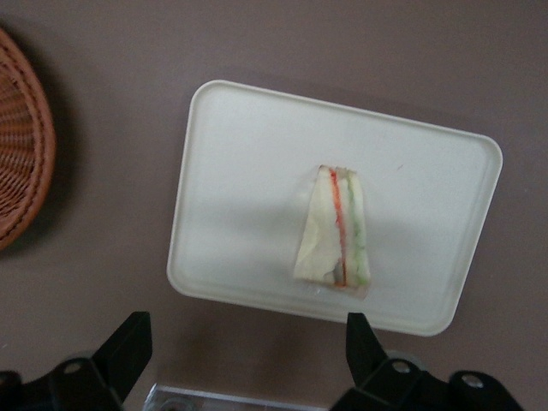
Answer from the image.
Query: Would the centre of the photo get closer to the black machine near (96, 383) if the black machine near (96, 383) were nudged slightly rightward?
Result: Yes
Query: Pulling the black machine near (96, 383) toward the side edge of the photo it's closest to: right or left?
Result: Left
